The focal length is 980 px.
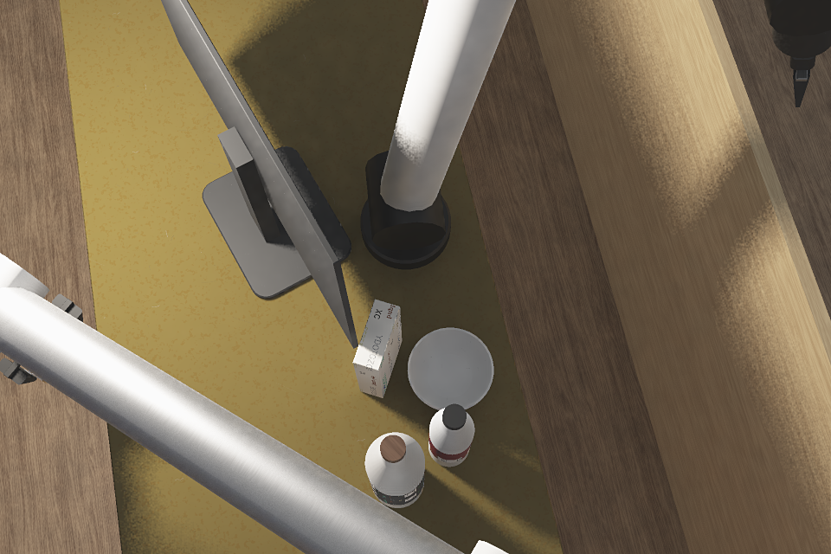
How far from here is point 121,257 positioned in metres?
1.521

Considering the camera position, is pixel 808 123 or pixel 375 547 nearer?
pixel 375 547

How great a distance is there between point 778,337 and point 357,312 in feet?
1.991

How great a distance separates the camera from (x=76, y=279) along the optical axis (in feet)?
7.125

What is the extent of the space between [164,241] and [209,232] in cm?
7.0

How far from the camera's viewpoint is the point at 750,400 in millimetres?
1493

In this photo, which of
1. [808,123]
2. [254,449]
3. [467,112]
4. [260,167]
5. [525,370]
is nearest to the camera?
[254,449]

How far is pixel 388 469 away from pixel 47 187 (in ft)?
4.620

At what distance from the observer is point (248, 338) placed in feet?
4.849

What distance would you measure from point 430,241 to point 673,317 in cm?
57.8

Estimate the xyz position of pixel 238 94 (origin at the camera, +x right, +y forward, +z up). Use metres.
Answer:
(-0.195, 1.074, 0.200)

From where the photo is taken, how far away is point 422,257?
1483 millimetres

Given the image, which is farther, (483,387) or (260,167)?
(483,387)

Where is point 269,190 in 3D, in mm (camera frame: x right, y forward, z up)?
(-193, 1292, 115)

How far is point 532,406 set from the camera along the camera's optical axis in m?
2.076

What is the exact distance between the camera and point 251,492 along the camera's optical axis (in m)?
0.845

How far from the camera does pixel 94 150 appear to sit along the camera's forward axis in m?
1.581
